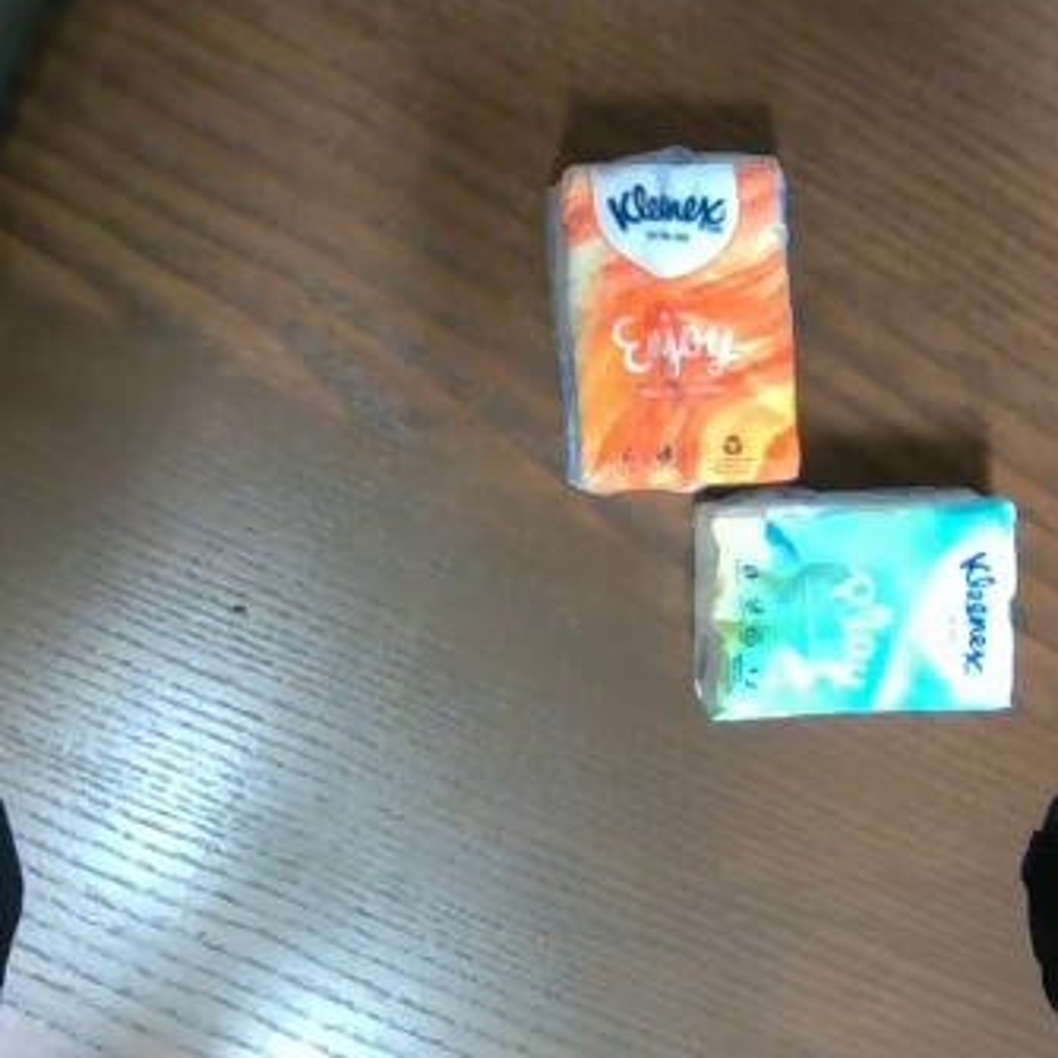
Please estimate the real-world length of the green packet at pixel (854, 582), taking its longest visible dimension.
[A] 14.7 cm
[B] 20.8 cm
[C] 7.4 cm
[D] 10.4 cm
[C]
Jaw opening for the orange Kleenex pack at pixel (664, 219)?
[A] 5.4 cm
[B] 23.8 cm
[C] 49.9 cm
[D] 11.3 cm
[A]
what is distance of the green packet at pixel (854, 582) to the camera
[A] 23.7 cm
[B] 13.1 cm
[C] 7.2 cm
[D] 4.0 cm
[A]
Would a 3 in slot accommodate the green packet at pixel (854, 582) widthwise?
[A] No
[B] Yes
[B]
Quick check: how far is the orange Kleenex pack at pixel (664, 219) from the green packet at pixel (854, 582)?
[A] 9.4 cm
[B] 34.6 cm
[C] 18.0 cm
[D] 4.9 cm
[A]
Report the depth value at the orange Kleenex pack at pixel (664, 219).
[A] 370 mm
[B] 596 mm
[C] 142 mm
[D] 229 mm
[D]
